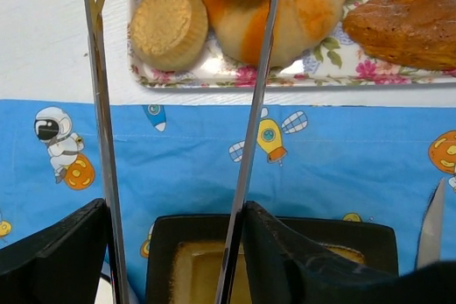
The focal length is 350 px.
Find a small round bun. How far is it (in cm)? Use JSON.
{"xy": [169, 25], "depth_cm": 26.1}
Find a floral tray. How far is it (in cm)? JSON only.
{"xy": [290, 75], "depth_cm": 28.7}
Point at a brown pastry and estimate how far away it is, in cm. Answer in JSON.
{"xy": [417, 25], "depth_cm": 25.3}
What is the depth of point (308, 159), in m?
0.288
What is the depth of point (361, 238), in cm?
26.6
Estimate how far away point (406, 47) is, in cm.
26.0
